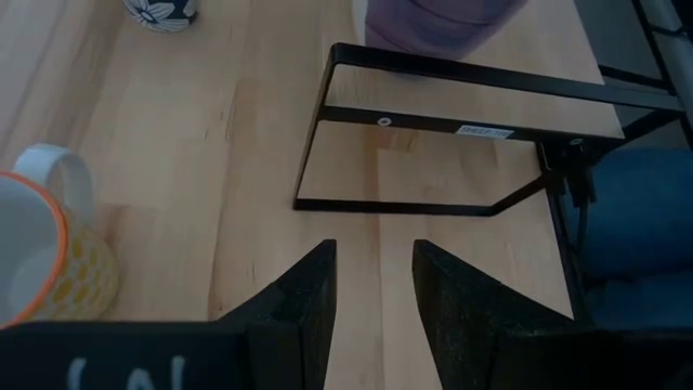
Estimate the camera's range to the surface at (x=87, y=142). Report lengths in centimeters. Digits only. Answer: 28.5
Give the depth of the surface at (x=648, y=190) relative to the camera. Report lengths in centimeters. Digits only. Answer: 48.1
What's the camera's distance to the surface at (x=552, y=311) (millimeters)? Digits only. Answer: 64
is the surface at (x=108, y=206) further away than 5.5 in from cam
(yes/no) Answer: Yes
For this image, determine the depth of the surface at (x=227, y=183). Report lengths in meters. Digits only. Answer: 0.303
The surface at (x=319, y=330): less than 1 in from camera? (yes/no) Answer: No
